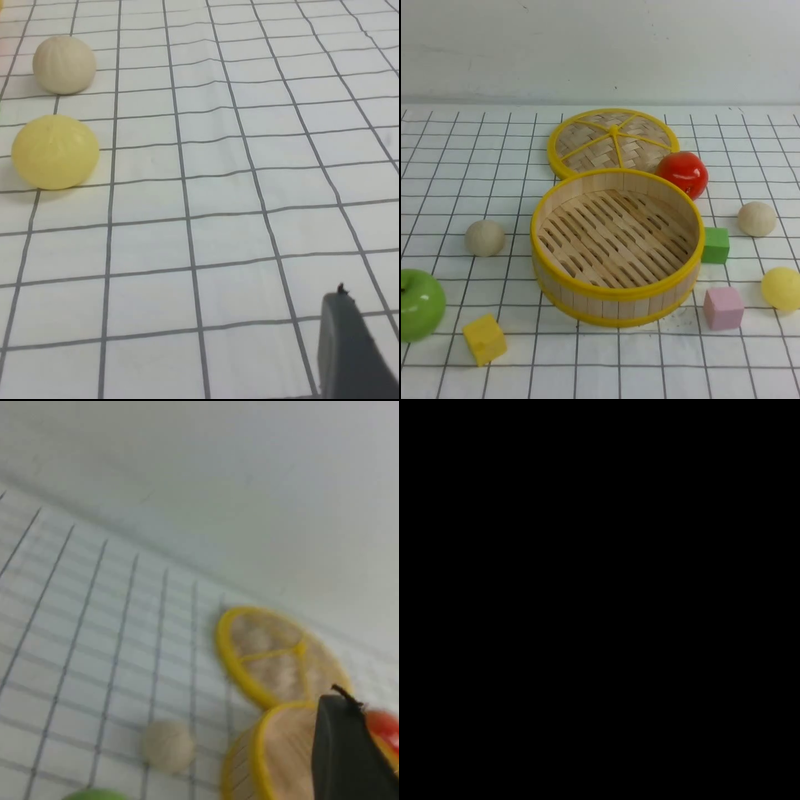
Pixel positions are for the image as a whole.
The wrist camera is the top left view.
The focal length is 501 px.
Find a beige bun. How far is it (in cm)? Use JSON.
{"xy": [64, 64], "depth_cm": 41.1}
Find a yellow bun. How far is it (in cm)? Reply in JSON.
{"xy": [56, 152], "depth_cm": 31.6}
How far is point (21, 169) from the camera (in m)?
0.323
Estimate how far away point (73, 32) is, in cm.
51.5
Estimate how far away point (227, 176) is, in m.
0.344
